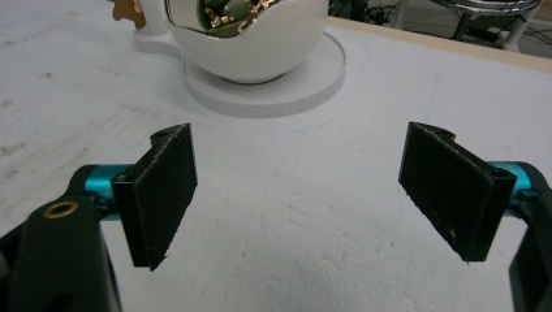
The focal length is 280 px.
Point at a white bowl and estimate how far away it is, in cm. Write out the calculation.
Position in the image: (250, 57)
Endpoints: (185, 59), (322, 30)
Span in the image = √((322 − 185)² + (59 − 30)²) = 140 px
True span ≈ 11.5 cm
Distance from the camera = focal length × true span / span in the image = 280 × 11.5 / 140 = 23.0 cm
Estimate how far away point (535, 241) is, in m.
0.06
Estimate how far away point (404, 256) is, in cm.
15.9
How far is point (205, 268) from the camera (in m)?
0.16
